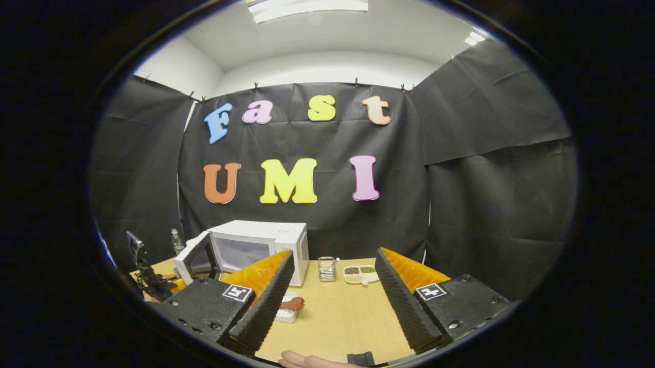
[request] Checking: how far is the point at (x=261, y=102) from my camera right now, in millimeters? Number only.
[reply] 964
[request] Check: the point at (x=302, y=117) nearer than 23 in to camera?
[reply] Nope.
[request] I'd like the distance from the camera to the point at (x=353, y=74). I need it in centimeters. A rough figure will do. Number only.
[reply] 112
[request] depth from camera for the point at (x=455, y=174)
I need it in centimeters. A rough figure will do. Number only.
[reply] 67
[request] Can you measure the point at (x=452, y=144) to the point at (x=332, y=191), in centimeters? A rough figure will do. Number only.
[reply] 77
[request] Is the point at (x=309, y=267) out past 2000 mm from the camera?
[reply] Nope.
